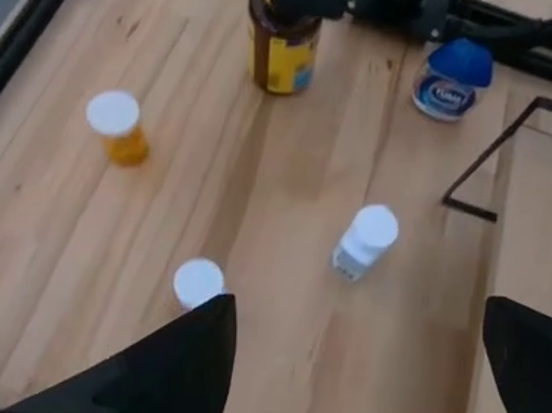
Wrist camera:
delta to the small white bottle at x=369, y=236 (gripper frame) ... right by 0.026 meters, down by 0.081 meters and forward by 0.285 meters
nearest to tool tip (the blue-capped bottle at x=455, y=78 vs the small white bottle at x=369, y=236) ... the small white bottle
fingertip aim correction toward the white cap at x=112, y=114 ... left by 0.201 meters and up by 0.015 meters
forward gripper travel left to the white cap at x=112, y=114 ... 0.341 meters
